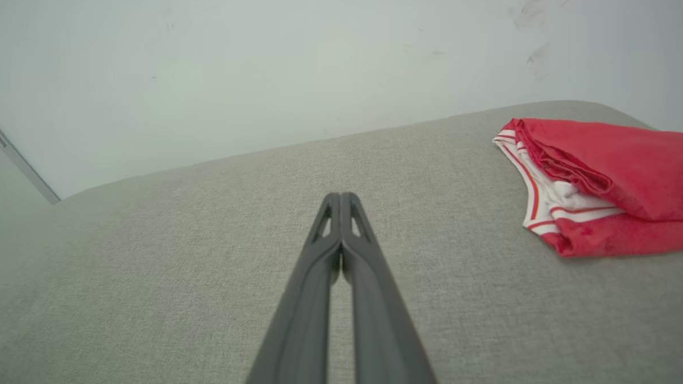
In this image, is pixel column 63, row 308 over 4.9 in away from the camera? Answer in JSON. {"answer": true}
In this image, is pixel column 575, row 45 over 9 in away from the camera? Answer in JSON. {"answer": true}
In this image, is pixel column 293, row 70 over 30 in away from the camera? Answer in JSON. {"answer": false}
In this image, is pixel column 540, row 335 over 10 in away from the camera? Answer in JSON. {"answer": false}
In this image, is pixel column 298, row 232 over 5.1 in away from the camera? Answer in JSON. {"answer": true}
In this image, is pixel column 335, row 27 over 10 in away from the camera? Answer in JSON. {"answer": true}
